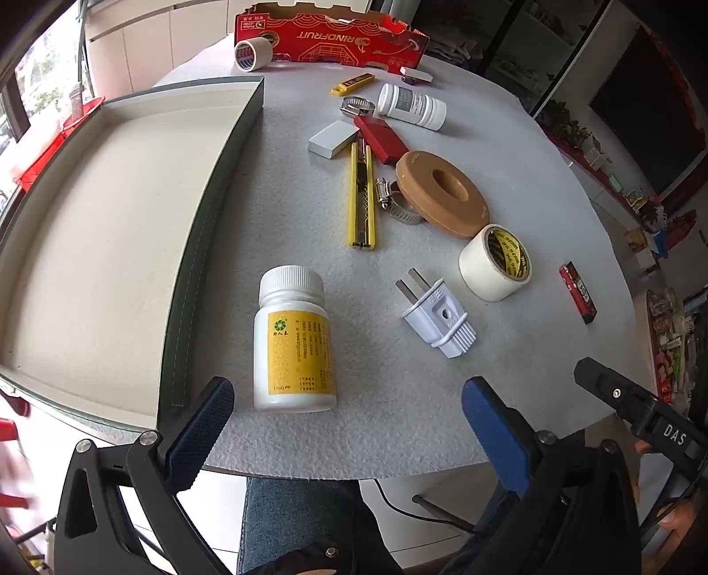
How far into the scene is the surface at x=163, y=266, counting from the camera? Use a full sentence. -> Along the camera's viewing axis, the surface at x=163, y=266 is 13.3 centimeters out.
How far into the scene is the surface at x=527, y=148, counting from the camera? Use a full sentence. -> Along the camera's viewing axis, the surface at x=527, y=148 is 32.5 centimeters out.
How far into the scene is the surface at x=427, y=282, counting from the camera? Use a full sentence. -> Along the camera's viewing axis, the surface at x=427, y=282 is 17.0 centimeters out.
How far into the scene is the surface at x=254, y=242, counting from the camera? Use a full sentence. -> Along the camera's viewing axis, the surface at x=254, y=242 is 15.5 centimeters out.
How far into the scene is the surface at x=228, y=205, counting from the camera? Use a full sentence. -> Along the camera's viewing axis, the surface at x=228, y=205 is 16.1 centimeters out.
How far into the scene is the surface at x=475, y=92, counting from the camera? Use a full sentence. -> Along the camera's viewing axis, the surface at x=475, y=92 is 38.7 centimeters out.
